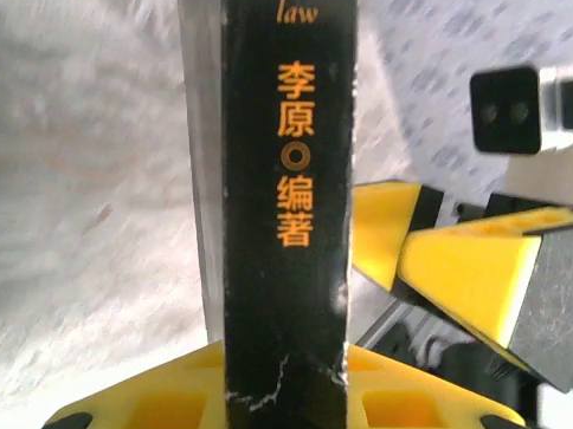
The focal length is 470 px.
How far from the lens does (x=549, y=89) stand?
0.169m

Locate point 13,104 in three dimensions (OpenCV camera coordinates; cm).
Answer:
(-14.7, -5.9, 24.0)

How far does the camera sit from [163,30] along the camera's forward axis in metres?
0.332

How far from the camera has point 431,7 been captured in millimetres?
629

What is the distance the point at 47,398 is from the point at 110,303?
0.058 metres

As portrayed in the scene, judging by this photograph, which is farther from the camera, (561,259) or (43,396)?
(43,396)

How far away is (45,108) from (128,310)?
0.417 ft

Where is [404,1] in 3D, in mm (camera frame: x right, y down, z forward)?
(166, -301, 646)

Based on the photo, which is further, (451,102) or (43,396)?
(451,102)

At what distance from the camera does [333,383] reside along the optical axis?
55 mm

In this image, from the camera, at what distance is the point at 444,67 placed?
64.0cm

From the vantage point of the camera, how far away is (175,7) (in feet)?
1.126

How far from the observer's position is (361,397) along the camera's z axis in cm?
7.1

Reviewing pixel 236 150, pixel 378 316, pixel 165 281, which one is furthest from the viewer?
pixel 378 316

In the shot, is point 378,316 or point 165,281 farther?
point 378,316

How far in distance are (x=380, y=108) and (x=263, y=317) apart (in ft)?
1.929

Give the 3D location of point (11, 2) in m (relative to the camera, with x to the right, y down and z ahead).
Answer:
(-0.153, -0.118, 0.245)

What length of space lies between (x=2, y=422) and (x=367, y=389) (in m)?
0.219

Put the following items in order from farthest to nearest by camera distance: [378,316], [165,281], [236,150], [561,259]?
[378,316] > [165,281] > [561,259] > [236,150]

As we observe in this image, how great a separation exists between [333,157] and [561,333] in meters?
0.123

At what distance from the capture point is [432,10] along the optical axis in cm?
63.0

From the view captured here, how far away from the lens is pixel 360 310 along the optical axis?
0.479m

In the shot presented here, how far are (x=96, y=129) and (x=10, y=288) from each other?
0.105 meters
